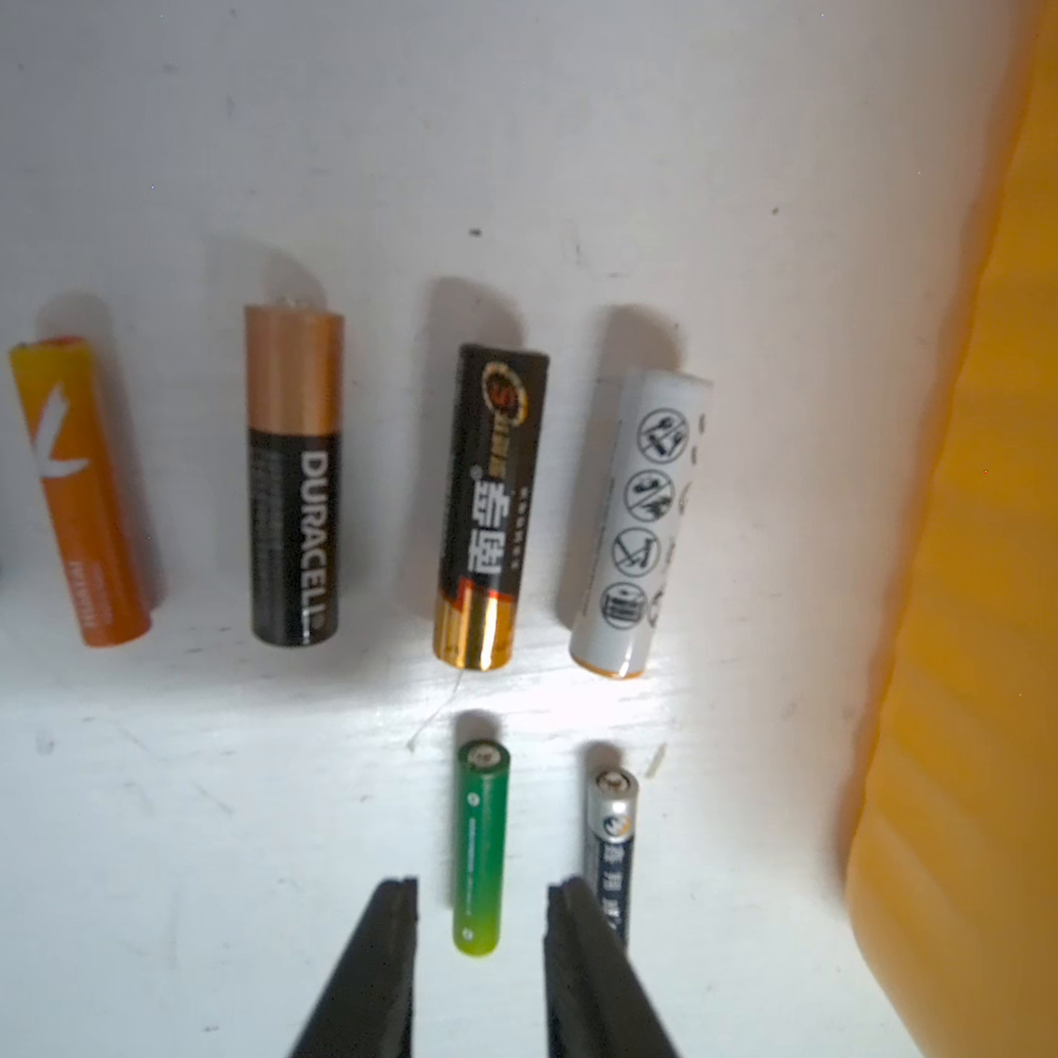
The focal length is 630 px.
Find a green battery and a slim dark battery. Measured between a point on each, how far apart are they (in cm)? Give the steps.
Green battery: at (480, 756), depth ≈ 11.9 cm
Slim dark battery: at (293, 336), depth ≈ 8.6 cm
Offset across the image ≈ 6.9 cm
Depth offset = 11.9 - 8.6 = 3.3 cm
Distance = √(offset across the image² + depth offset²) = √(6.9² + 3.3²) = 7.6 cm
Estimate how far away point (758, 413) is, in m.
0.11
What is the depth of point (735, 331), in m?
0.10
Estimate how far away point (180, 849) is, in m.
0.12
